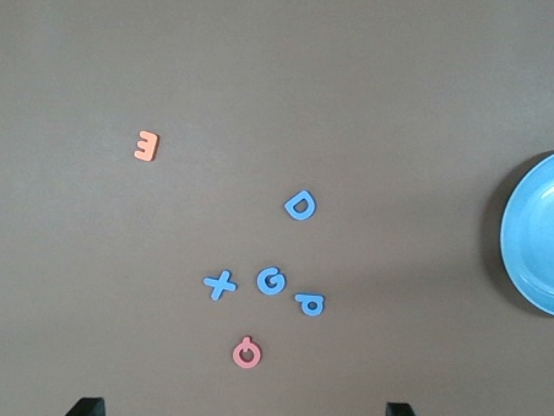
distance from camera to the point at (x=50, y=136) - 548 millimetres
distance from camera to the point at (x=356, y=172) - 540 millimetres
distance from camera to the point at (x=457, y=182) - 536 millimetres
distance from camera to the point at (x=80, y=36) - 539 millimetres
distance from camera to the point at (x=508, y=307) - 545 millimetres
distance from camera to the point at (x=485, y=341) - 549 millimetres
